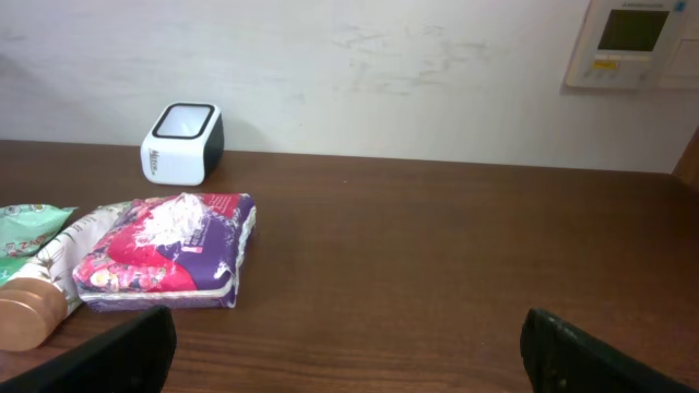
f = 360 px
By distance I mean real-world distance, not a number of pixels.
Operator: need distance point (572, 43) to point (464, 91)
Robot: 17.2 centimeters
Operator: At what distance from the camera does point (113, 51) appear?
Robot: 56.5 centimeters
Operator: State how much farther from the camera point (464, 91) is than point (352, 214).
Robot: 11.8 centimeters
Operator: Which has more distance from the camera: point (139, 203) or point (226, 19)?
Robot: point (226, 19)
Operator: What's the straight distance from point (609, 27) over to point (352, 214)?
Robot: 47.4 centimeters
Operator: depth of point (609, 27)
Robot: 52.0 centimeters
Operator: What is the true 3D distance from point (113, 51) to point (226, 19)?
Robot: 19.8 centimeters
